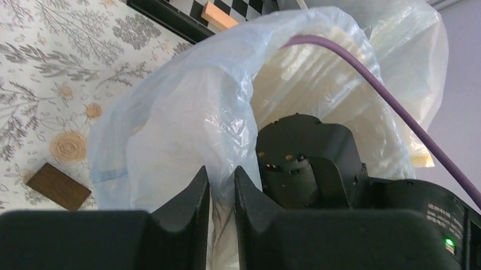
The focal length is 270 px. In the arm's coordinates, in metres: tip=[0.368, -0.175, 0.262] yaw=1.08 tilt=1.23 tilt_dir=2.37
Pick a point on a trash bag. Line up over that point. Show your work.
Trash bag: at (174, 119)
Where the gripper would land: (223, 168)
Error right in the picture: about -0.028 m
Error up in the picture: about 0.025 m
Picture right, in the arm's axes = (cos(yaw), sin(yaw)) = (cos(1.08), sin(1.08)) = (0.471, 0.882)
Picture up, in the arm's axes = (-sin(yaw), cos(yaw)) = (-0.882, 0.471)
Move = error right * picture right + error up * picture up = -0.028 * (0.471, 0.882) + 0.025 * (-0.882, 0.471) = (-0.035, -0.013) m
Target = tip + move = (0.368, -0.175) + (-0.035, -0.013) = (0.333, -0.188) m
Distance to move = sqrt((-0.035)^2 + (-0.013)^2) = 0.037 m
Lined up already (within 0.02 m)? 0.037 >= 0.02, so no
